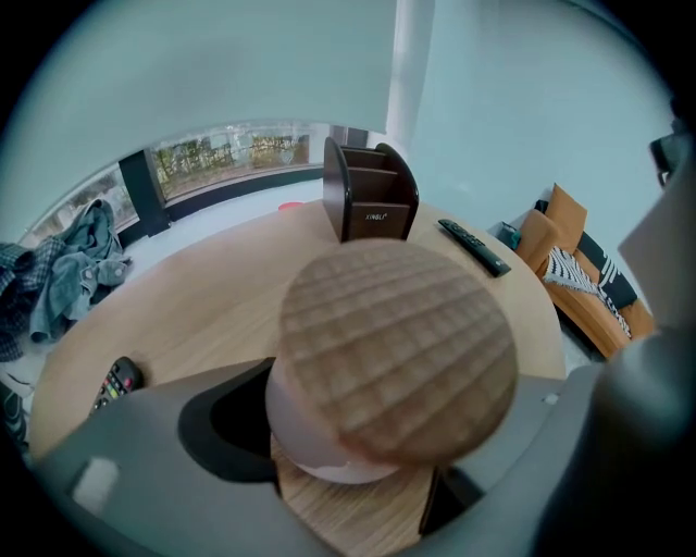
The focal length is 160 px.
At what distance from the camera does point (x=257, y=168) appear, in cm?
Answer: approximately 56.0 cm
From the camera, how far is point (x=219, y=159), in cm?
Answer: approximately 44.4 cm
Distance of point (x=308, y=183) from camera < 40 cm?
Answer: no
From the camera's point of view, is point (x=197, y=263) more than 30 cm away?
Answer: no
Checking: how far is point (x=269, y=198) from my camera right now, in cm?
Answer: approximately 51.5 cm
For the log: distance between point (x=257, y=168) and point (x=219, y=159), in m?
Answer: approximately 0.159 m
